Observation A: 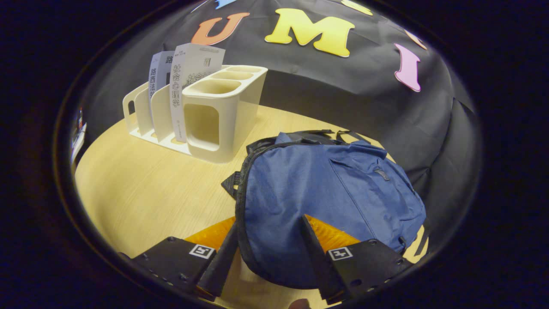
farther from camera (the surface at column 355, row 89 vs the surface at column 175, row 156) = The surface at column 355, row 89
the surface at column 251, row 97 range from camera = 11.0 inches
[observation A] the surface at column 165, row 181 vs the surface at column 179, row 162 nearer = The surface at column 165, row 181
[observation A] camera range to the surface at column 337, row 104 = 20.8 inches
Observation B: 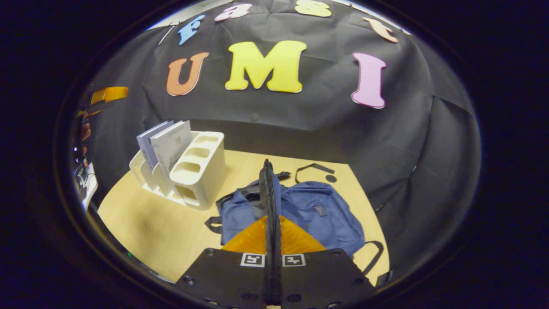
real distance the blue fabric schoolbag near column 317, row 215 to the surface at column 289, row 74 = 24.6 inches
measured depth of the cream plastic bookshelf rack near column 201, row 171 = 13.7 inches
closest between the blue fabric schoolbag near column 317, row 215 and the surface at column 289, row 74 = The blue fabric schoolbag near column 317, row 215
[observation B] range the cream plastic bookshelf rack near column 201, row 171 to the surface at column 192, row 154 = 5.2 inches
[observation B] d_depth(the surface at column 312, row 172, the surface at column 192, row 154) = 8.7 inches
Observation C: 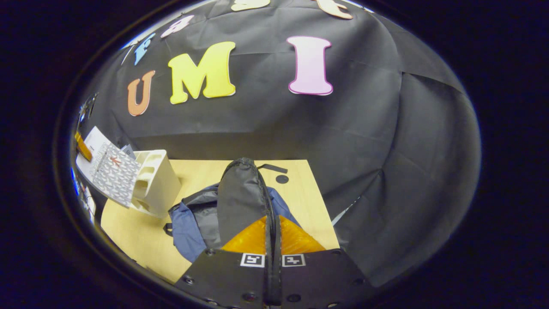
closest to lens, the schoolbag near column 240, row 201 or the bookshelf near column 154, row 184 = The schoolbag
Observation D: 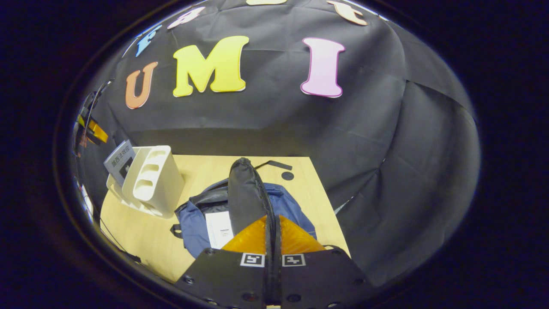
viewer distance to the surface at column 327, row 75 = 15.8 inches
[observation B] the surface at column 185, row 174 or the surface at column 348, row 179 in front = The surface at column 185, row 174
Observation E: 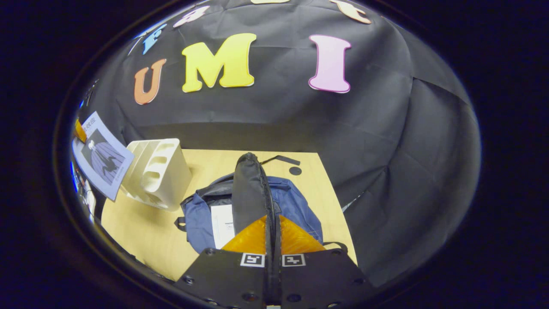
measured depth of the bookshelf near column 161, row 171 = 13.7 inches
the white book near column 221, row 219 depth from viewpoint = 15.3 inches
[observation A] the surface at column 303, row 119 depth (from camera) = 23.0 inches
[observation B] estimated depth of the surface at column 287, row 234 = 4.0 inches
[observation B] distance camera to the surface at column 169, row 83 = 22.2 inches
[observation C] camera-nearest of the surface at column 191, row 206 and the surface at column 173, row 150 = The surface at column 191, row 206
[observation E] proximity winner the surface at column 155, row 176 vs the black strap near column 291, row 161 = The surface at column 155, row 176
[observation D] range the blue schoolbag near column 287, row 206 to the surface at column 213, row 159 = 19.3 inches
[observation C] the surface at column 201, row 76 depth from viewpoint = 17.1 inches
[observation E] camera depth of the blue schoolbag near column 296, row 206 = 16.3 inches
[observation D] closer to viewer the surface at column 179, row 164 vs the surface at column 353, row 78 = The surface at column 353, row 78
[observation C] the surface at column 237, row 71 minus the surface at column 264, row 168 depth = -10.1 inches
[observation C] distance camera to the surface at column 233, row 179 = 8.0 inches
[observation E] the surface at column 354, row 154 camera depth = 25.4 inches
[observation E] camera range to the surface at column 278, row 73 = 17.1 inches
